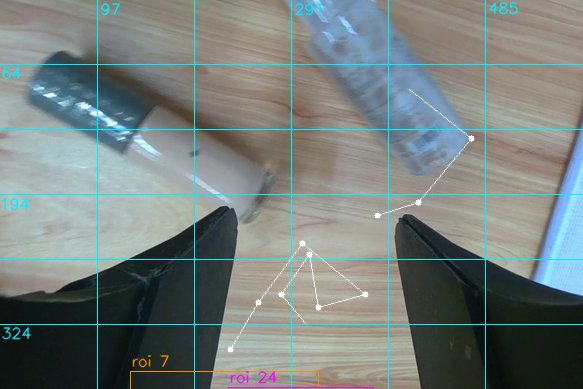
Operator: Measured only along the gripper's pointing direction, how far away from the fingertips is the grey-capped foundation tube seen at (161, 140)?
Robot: Measured along the approach axis, the fingertips are short of the grey-capped foundation tube seen at (161, 140) by 45 millimeters.
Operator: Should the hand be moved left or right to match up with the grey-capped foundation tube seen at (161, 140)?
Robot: In this image, the grey-capped foundation tube seen at (161, 140) sits on the gripper's left.
